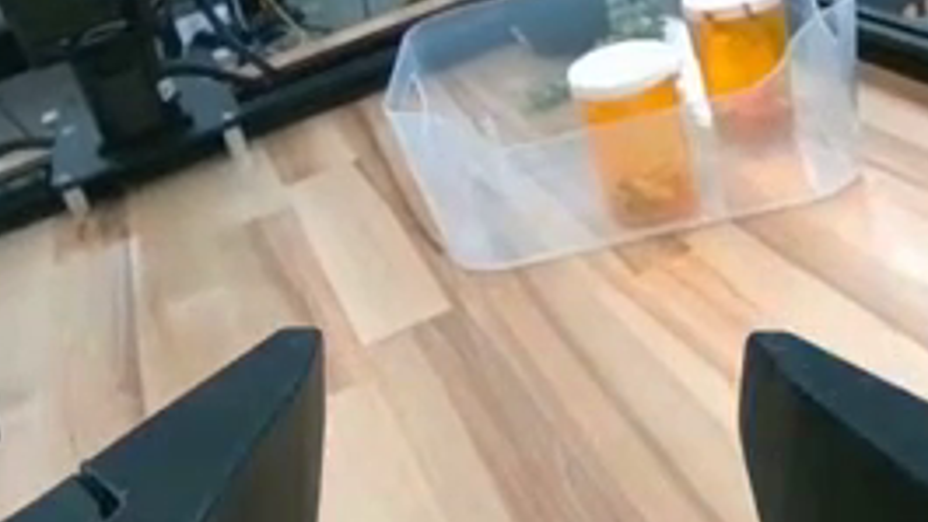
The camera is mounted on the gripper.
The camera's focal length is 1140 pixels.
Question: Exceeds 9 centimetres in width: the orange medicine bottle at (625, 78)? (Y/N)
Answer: N

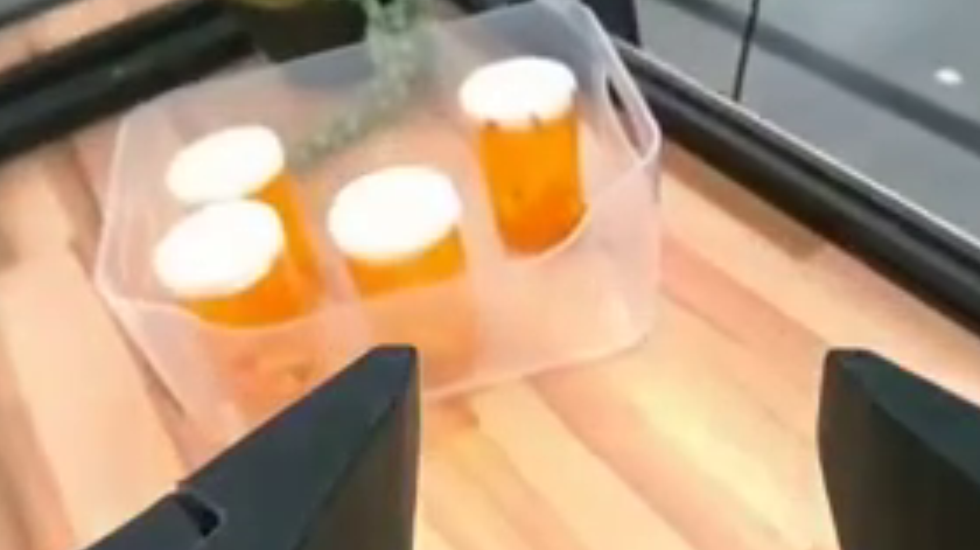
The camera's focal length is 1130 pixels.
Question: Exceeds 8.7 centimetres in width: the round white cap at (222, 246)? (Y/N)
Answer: N

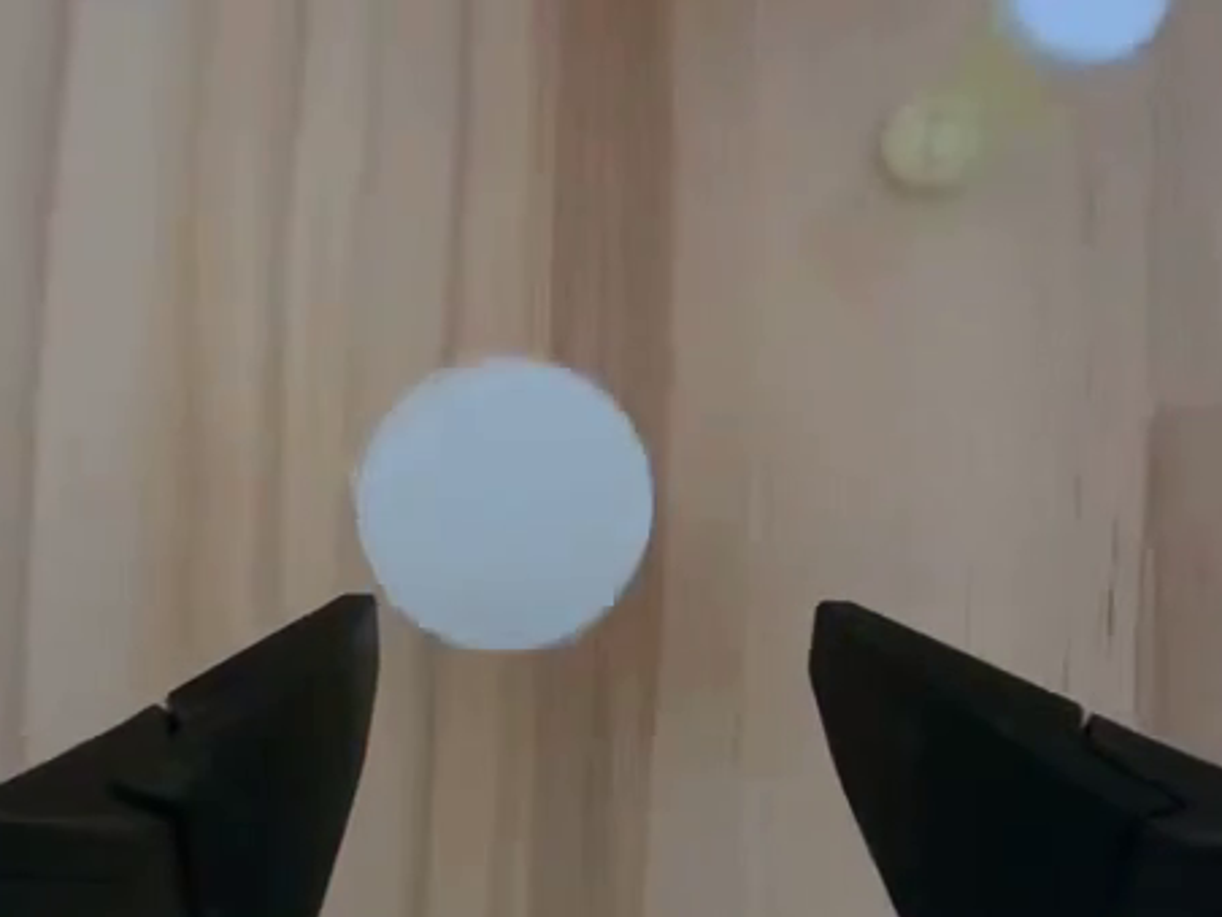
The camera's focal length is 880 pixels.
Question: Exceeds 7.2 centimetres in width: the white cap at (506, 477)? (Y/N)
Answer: N

